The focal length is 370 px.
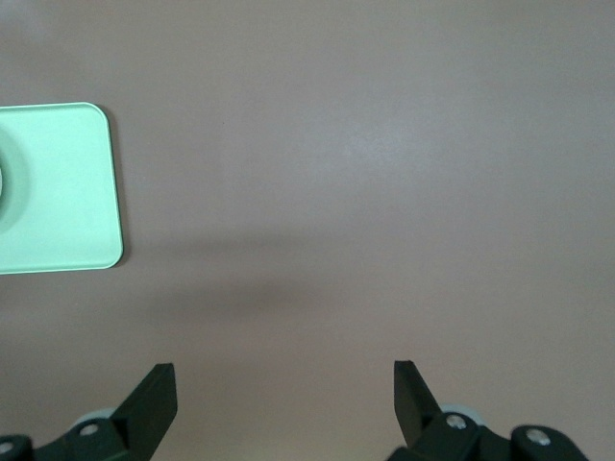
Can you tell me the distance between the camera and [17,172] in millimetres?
593

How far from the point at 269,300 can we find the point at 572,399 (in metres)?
0.55

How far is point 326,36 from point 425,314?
1.548 ft

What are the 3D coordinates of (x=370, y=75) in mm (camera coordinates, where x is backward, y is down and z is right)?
(-573, -243, 94)

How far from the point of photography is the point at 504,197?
595 millimetres

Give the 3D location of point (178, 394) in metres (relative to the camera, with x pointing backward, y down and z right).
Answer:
(-0.643, 0.283, -0.229)

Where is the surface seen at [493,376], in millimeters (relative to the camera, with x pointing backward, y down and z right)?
(-635, 250, 316)

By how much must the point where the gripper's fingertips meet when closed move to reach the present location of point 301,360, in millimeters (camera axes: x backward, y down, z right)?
(-470, 160, -4)

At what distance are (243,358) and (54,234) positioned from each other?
0.37 meters

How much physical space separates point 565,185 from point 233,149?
0.54 metres

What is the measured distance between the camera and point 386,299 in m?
0.62

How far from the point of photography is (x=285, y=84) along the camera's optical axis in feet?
1.89

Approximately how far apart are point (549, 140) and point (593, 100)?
8.8 centimetres

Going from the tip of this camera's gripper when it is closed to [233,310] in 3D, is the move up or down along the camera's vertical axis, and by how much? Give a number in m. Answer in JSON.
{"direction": "down", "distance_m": 0.072}

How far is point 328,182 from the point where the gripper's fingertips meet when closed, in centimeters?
45.5

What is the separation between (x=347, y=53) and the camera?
0.57 meters

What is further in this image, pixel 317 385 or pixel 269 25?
pixel 317 385

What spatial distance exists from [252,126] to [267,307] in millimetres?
296

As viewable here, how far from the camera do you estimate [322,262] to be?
2.007ft

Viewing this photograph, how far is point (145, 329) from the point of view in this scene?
0.63 meters

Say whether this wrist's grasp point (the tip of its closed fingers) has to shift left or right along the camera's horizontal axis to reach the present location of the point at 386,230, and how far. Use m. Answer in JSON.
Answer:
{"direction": "right", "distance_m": 0.135}

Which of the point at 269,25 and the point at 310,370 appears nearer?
the point at 269,25

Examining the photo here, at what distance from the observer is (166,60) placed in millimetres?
573

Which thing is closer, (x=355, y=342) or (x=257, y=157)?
(x=257, y=157)

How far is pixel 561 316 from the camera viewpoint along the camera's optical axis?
620 millimetres
